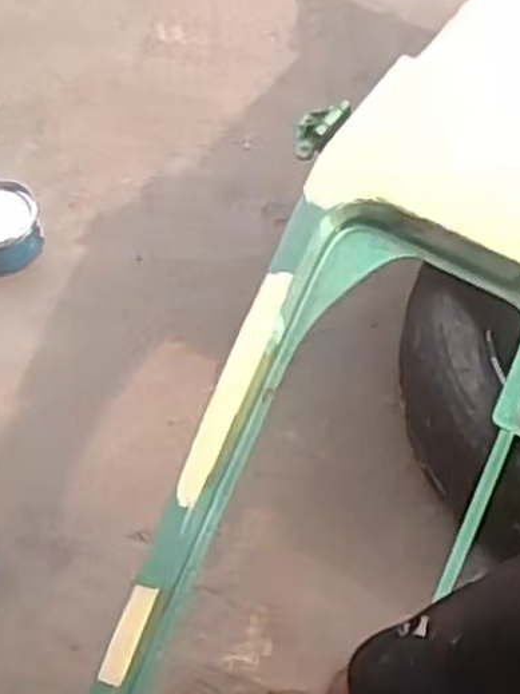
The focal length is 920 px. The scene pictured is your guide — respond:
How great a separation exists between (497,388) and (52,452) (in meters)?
0.644

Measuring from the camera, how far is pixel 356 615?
1213mm

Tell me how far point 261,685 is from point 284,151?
918 millimetres

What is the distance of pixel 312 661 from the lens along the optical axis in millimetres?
1175

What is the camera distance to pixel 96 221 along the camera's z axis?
1562mm

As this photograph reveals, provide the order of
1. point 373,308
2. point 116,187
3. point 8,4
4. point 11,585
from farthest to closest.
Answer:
1. point 8,4
2. point 116,187
3. point 373,308
4. point 11,585

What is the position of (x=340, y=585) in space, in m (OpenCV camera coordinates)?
(0.109, 0.325, 1.239)

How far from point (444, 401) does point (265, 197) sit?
595 mm

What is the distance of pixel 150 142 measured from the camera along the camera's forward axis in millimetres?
1727

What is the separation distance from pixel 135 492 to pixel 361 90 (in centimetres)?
89.2

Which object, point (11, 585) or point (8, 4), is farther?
point (8, 4)

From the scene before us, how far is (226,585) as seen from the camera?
1.231 metres

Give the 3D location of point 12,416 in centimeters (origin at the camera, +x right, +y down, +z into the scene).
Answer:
(-37.9, 10.7, 140.0)

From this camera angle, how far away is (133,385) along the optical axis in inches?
55.19

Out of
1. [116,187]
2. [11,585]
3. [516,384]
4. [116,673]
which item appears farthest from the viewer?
[116,187]

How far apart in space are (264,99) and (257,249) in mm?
308

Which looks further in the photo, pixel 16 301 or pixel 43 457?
pixel 16 301

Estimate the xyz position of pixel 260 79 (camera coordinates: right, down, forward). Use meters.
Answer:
(0.000, -0.510, 1.800)

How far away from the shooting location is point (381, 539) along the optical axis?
1284 millimetres

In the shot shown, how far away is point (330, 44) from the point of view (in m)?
1.851

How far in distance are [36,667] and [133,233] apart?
72.3cm

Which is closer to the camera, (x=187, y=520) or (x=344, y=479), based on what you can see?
(x=187, y=520)

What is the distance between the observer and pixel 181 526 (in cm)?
103.5
